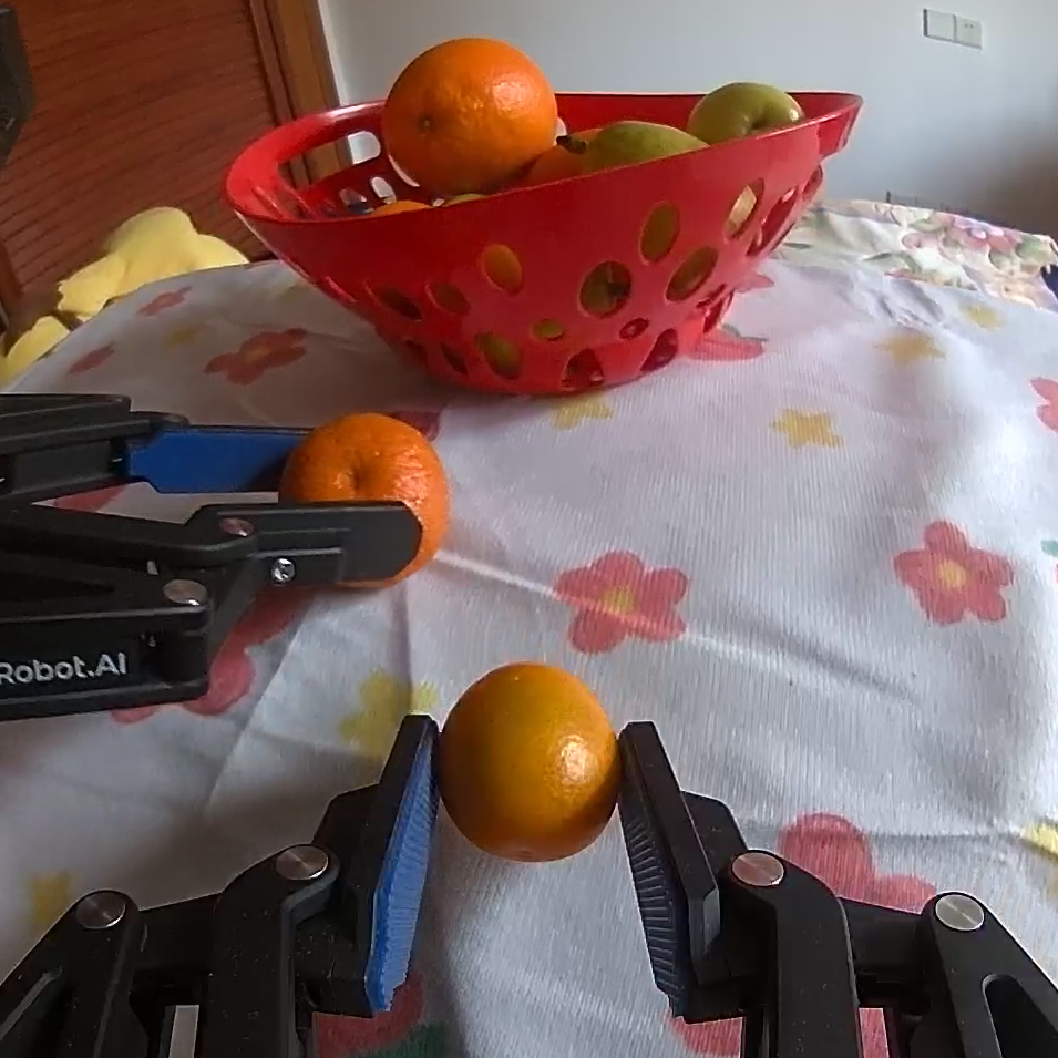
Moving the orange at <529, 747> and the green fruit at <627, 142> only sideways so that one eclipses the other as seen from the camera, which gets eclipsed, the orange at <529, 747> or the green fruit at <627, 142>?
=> the green fruit
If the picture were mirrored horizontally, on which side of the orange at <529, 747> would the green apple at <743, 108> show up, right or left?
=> left
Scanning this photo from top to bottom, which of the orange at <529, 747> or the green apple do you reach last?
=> the orange
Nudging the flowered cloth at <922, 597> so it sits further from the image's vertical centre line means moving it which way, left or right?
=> right
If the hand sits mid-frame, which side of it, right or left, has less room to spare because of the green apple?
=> right
